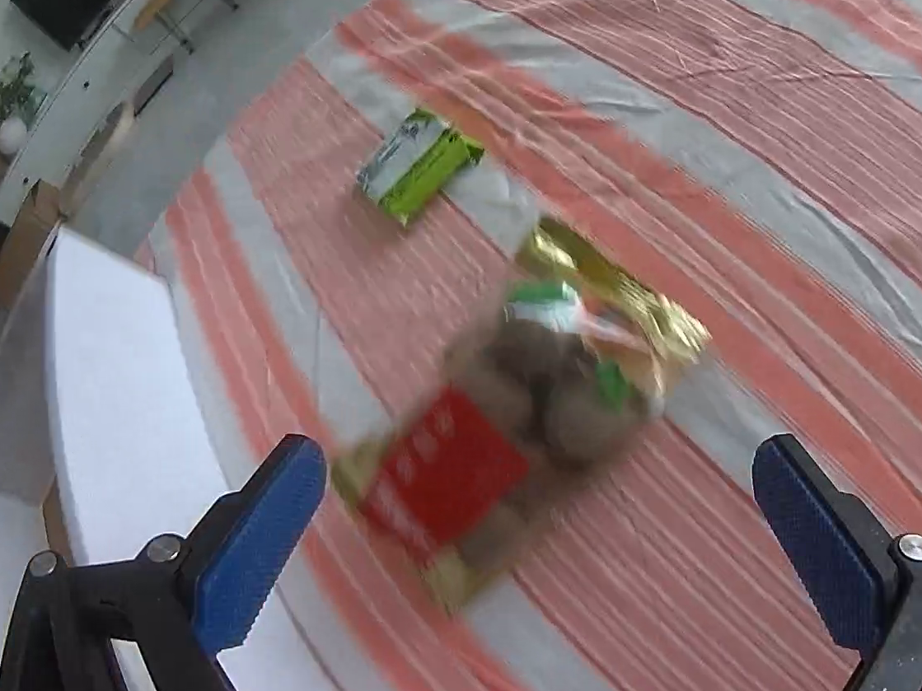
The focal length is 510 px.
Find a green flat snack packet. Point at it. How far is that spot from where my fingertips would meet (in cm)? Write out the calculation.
Where the fingertips would meet: at (534, 424), depth: about 13.1 cm
Green flat snack packet: at (420, 169), depth: about 23.9 cm
Ahead = object depth - fingertip depth = 23.9 - 13.1 = 10.8 cm
Right of the fingertips: about -5.6 cm
Down from the fingertips: about -9.5 cm
Straight-line distance = sqrt(ahead^2 + right^2 + down^2) = sqrt(10.8^2 + (-5.6)^2 + (-9.5)^2) = 15.4 cm
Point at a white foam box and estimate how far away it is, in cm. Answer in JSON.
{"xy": [109, 352], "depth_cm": 19.9}
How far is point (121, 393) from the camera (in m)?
0.190
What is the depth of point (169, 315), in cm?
27.6
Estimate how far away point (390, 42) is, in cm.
29.8
